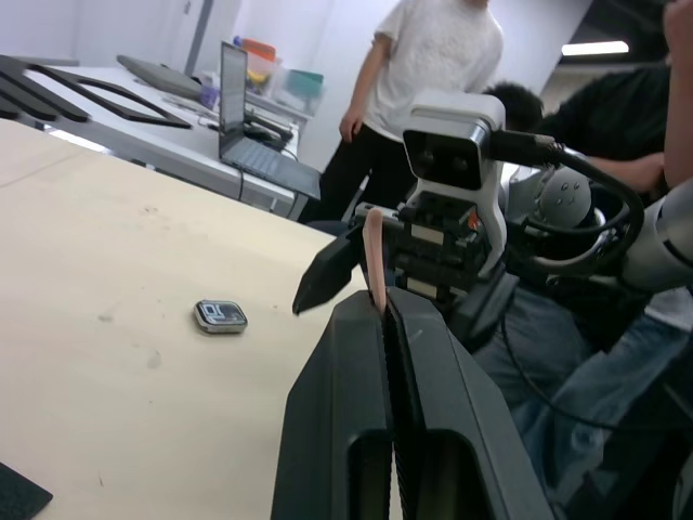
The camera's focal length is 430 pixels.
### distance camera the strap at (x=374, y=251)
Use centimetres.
Looks like 9.2 cm.

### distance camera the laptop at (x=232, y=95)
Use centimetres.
Looks like 94.5 cm.

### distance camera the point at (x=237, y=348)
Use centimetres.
Looks like 34.8 cm.

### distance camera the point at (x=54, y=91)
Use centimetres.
Looks like 89.1 cm.

